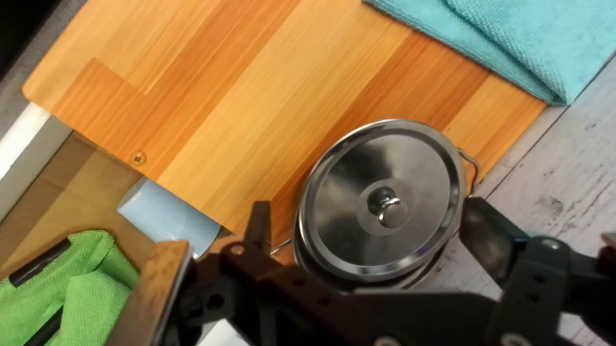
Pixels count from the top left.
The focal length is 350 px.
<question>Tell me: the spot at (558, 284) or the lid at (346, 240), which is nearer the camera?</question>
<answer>The spot at (558, 284).</answer>
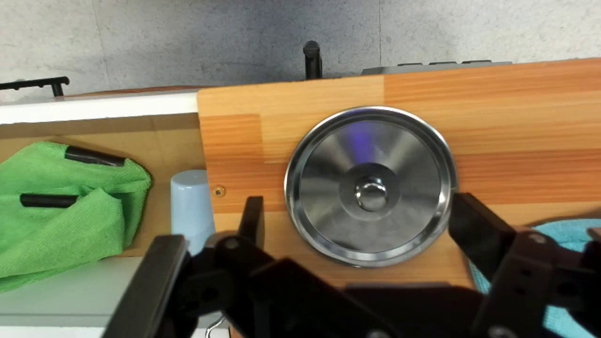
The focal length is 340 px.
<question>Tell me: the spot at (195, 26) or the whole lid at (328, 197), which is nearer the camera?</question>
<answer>The whole lid at (328, 197).</answer>
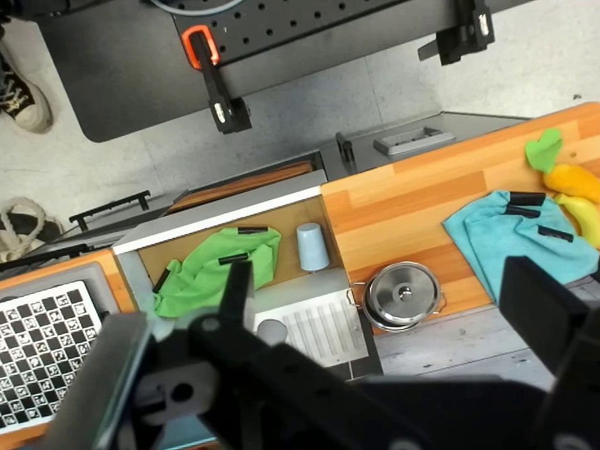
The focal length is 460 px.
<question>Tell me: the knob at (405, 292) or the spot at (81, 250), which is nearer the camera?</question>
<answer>The knob at (405, 292).</answer>
